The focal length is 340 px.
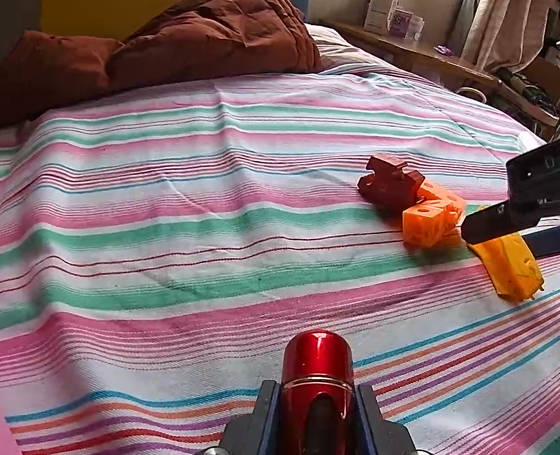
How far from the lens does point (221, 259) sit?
0.169 metres

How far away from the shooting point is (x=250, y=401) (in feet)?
0.365

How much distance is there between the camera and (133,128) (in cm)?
28.1

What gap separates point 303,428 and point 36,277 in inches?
5.74

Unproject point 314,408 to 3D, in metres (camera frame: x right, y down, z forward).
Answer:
(0.010, 0.054, 0.091)

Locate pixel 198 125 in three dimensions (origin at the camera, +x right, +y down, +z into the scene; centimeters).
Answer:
(-7.4, -9.4, 29.1)

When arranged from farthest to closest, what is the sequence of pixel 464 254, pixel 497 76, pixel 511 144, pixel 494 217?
1. pixel 497 76
2. pixel 511 144
3. pixel 464 254
4. pixel 494 217

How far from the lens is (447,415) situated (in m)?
0.112

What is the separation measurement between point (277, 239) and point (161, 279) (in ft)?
0.216

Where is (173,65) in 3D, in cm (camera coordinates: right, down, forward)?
(-13.1, -20.4, 36.6)

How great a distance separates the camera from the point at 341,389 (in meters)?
0.096

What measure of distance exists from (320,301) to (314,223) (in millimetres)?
60

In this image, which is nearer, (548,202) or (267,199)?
(548,202)

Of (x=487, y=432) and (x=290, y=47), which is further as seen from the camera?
(x=290, y=47)

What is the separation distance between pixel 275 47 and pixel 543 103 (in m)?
1.634

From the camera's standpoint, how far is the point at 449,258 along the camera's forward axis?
19.5cm

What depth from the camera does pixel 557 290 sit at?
0.617ft

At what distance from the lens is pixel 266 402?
94 mm

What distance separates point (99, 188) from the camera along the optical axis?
20.8 cm

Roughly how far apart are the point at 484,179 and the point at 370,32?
965mm

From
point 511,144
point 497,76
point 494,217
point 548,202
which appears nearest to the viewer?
point 548,202

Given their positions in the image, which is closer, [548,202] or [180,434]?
[180,434]

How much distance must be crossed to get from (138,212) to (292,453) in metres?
0.160
